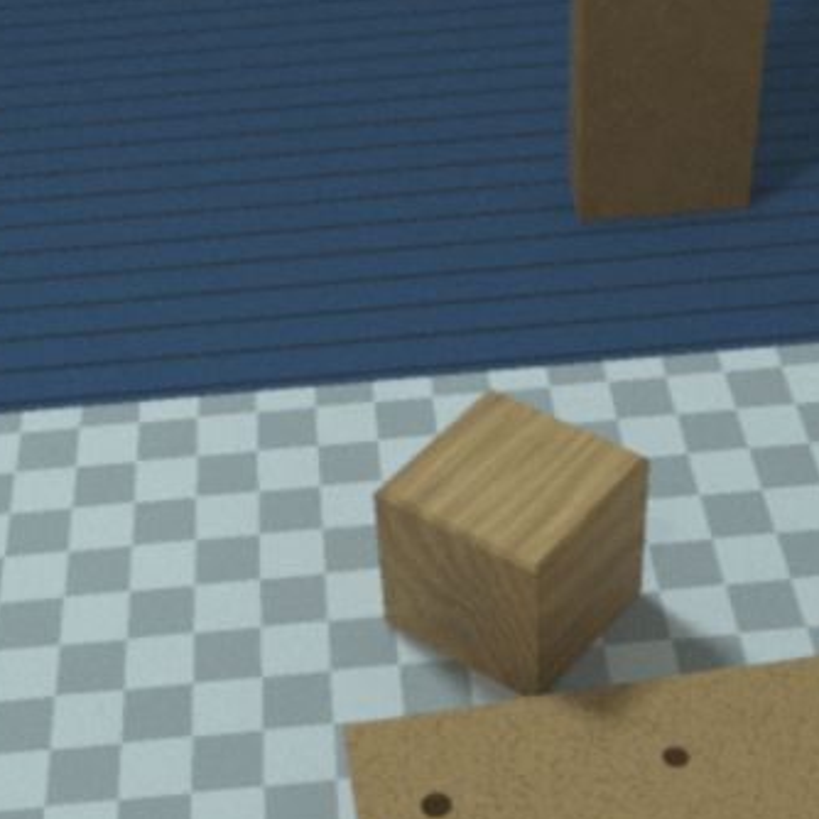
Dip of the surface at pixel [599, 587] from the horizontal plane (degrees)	90
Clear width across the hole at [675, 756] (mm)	5
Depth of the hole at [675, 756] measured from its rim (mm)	6
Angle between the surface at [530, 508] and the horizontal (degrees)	0
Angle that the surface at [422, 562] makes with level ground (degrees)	90
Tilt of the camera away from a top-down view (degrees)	50
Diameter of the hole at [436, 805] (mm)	6
